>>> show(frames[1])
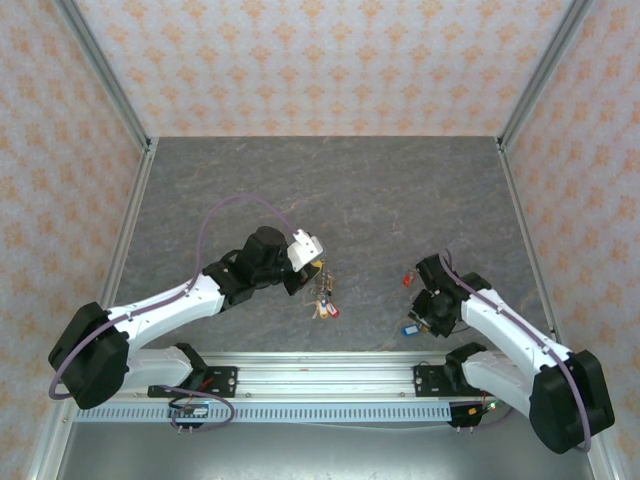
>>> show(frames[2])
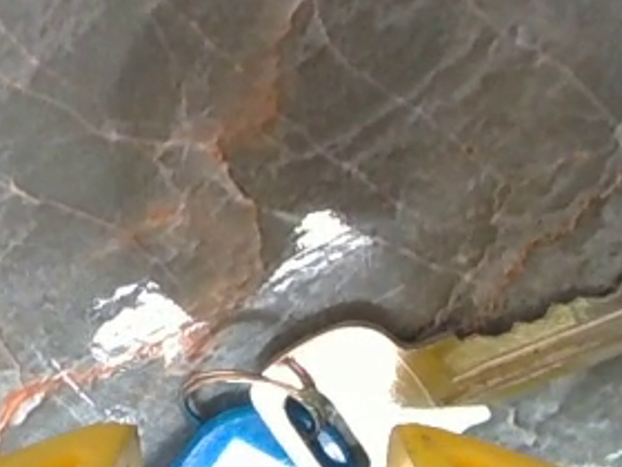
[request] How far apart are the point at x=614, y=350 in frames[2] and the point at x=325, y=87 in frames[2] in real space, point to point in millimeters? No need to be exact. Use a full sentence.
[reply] As the crow flies, the point at x=614, y=350 in frames[2] to the point at x=325, y=87 in frames[2] is 44 millimeters.
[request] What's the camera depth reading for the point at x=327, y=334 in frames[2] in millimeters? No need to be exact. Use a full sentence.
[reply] The point at x=327, y=334 in frames[2] has a depth from the camera of 102 millimeters.
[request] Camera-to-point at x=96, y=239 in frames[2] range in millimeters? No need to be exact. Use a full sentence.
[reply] In camera coordinates, the point at x=96, y=239 in frames[2] has a depth of 101 millimeters.
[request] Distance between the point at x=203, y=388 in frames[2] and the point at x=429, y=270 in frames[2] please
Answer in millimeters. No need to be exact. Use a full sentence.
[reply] The Euclidean distance from the point at x=203, y=388 in frames[2] to the point at x=429, y=270 in frames[2] measures 33 millimeters.
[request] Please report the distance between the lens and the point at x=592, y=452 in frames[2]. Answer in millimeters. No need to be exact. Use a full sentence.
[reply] Measured from the camera, the point at x=592, y=452 in frames[2] is 109 millimeters away.
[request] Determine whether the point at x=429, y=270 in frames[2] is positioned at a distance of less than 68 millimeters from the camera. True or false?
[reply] false
